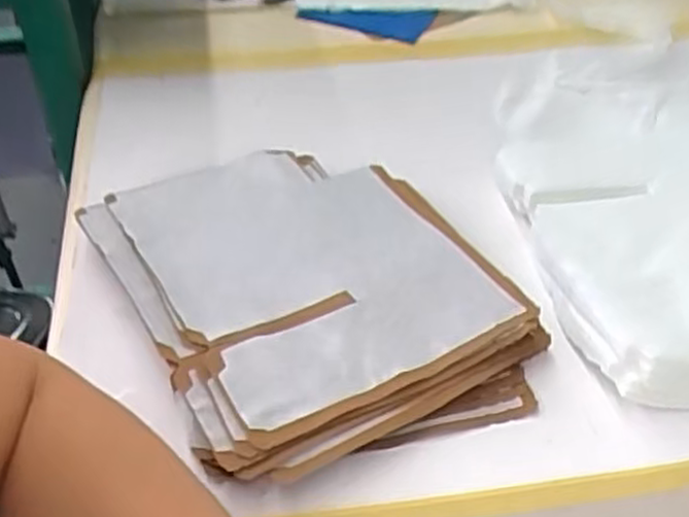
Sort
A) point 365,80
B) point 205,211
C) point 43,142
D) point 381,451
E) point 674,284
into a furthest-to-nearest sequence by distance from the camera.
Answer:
point 43,142, point 365,80, point 205,211, point 674,284, point 381,451

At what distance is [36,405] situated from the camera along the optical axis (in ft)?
1.055

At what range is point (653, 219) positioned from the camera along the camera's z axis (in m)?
0.526

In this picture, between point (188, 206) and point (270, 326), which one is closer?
point (270, 326)

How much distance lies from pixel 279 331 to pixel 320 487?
0.094 m

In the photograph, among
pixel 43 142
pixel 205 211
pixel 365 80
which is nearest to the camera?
pixel 205 211

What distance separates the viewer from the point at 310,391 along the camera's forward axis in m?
0.409

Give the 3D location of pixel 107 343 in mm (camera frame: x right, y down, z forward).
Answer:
(-156, 56, 513)

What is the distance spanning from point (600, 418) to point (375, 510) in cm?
14.4

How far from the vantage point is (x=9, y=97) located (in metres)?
1.175

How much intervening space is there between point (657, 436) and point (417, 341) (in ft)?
0.480

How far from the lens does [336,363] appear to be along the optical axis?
425mm

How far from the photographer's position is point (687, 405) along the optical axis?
0.432 m

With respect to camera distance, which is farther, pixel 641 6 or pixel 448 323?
pixel 641 6

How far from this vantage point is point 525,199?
560mm

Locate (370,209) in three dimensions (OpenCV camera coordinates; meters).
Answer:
(0.018, -0.035, 0.545)

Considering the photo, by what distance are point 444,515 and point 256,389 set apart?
0.385 feet

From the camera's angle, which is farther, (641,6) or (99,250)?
(641,6)

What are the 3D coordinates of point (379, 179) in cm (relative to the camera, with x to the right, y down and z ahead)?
(2.6, -5.9, 57.4)

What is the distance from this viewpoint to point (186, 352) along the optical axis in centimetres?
43.4

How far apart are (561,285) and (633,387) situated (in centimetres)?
8.4

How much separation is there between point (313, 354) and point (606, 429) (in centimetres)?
17.2

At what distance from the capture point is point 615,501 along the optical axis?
393 millimetres
